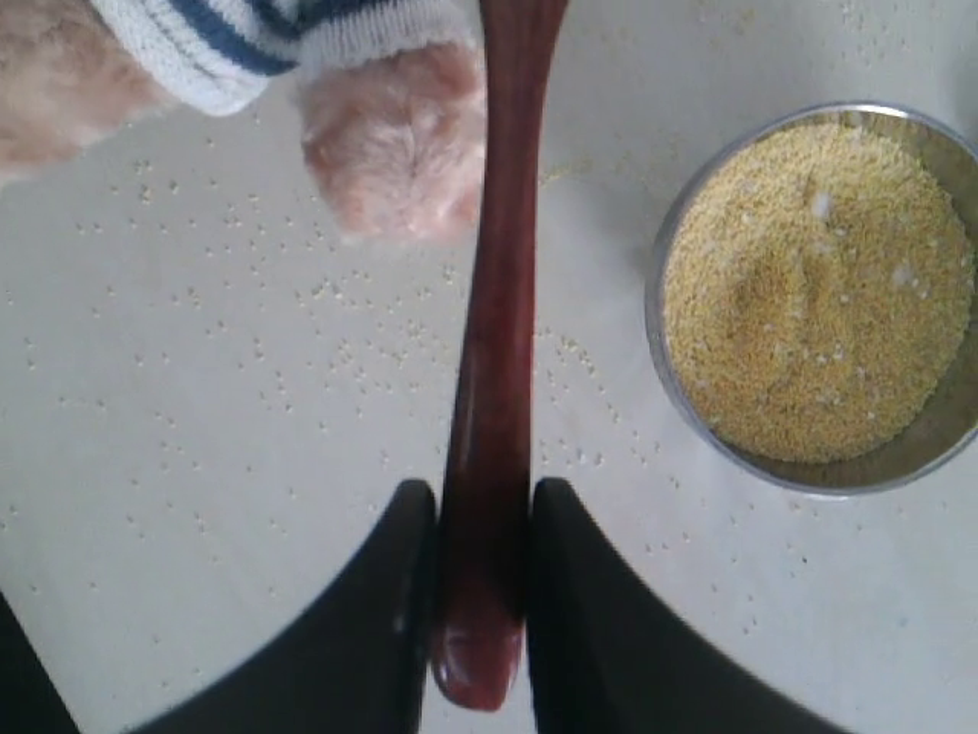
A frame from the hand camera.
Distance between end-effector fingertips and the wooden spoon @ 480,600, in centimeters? 1.6
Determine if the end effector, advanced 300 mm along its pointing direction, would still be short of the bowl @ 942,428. no
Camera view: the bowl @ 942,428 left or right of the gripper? right
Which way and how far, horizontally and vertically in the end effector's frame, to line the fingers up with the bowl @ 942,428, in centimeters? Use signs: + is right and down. [17.2, 6.0]
